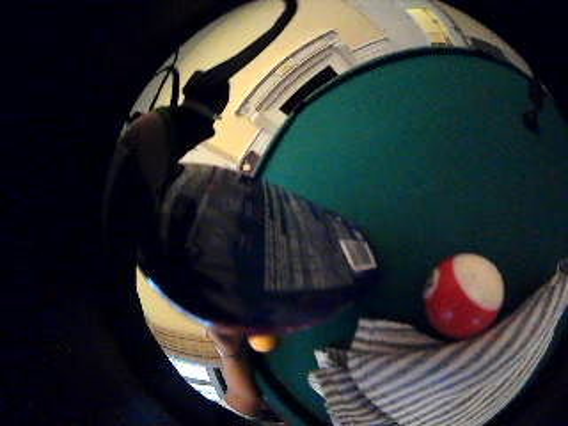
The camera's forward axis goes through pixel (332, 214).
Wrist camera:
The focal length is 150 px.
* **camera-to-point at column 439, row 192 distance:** 138 mm.
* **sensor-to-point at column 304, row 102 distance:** 835 mm.
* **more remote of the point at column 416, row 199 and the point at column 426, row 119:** The point at column 426, row 119.
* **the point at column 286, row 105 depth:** 2005 mm.
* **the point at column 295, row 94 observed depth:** 1935 mm.
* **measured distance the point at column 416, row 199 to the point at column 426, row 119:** 166 mm.
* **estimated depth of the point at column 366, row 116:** 310 mm.
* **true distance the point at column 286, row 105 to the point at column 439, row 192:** 2831 mm.
